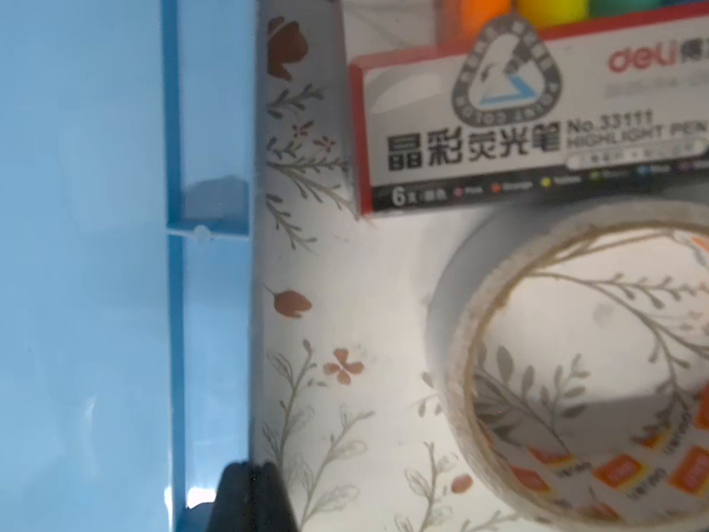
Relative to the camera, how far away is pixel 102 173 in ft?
0.33

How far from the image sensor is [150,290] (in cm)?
10.7

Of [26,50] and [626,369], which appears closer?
[26,50]

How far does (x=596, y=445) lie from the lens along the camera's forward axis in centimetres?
17.2

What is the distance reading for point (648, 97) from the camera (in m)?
0.12

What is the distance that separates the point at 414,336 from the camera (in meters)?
0.16

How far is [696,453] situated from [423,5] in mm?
143

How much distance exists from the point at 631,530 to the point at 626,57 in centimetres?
11.7

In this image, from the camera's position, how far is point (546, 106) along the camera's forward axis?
0.405ft

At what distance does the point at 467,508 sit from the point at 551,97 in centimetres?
12.8

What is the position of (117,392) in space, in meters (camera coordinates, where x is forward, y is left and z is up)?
(0.116, 0.064, -0.032)

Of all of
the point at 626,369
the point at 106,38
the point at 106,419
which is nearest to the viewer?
the point at 106,38

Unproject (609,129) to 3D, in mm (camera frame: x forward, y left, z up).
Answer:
(126, -59, 32)

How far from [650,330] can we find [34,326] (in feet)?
0.59

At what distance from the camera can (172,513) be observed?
4.85 inches

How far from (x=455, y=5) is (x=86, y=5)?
0.292 ft

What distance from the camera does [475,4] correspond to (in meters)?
0.12

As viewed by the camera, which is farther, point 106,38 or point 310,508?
point 310,508

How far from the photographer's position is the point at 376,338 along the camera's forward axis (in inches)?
6.18

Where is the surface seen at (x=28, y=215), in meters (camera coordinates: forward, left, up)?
(0.106, 0.086, 0.012)

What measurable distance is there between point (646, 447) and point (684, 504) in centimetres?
1.9

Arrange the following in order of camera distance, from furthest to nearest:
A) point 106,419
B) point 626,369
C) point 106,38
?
point 626,369
point 106,419
point 106,38

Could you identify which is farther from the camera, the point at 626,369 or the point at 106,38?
the point at 626,369
